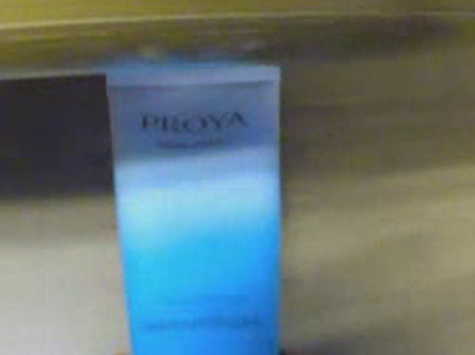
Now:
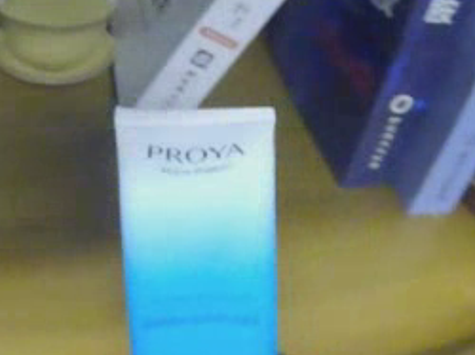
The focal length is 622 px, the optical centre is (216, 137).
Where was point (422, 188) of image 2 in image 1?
out of view
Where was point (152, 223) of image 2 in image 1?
moved
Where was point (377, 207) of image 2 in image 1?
out of view
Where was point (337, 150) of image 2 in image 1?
out of view
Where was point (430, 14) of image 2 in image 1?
out of view
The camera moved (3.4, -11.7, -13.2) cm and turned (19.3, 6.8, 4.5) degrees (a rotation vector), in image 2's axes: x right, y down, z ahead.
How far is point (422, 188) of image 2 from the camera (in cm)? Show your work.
Same point in image 1: out of view, so can't triangulate
Depth ≈ 35.0 cm
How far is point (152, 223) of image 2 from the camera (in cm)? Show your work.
Same point in image 1: it moved, so can't triangulate
Depth ≈ 13.7 cm
